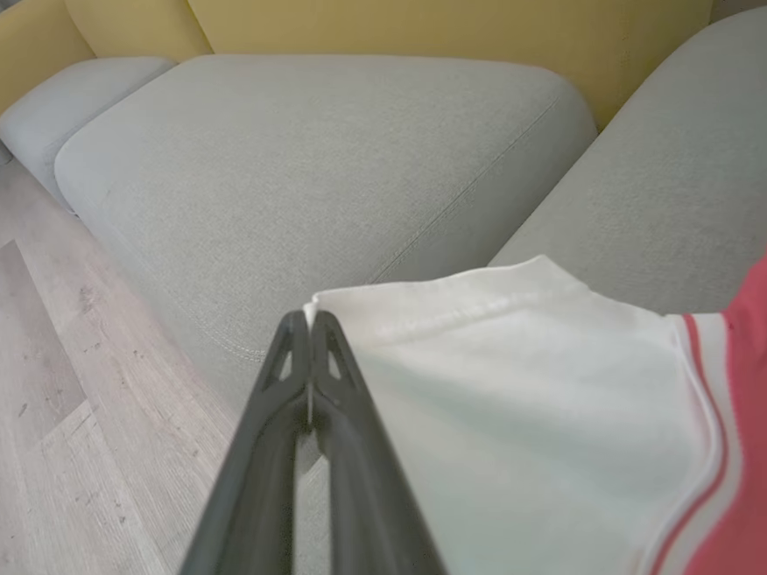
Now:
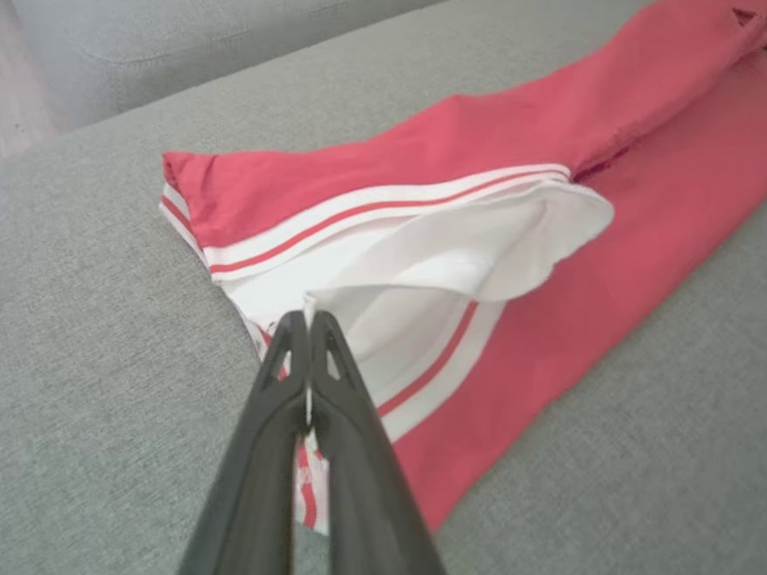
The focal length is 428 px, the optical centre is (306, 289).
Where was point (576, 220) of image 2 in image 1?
out of view
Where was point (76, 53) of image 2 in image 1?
[219, 347]
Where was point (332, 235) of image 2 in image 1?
out of view
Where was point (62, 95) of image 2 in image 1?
[206, 376]
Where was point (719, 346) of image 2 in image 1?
out of view
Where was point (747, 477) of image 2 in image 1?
out of view
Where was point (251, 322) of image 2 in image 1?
out of view
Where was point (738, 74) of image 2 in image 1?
out of view
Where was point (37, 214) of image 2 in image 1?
out of view
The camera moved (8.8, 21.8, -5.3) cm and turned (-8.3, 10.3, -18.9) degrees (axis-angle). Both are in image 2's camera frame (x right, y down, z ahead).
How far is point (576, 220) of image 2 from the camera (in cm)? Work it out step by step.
Same point in image 1: out of view, so can't triangulate
Depth ≈ 16.5 cm
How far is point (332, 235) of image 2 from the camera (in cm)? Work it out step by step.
Same point in image 1: out of view, so can't triangulate
Depth ≈ 18.2 cm
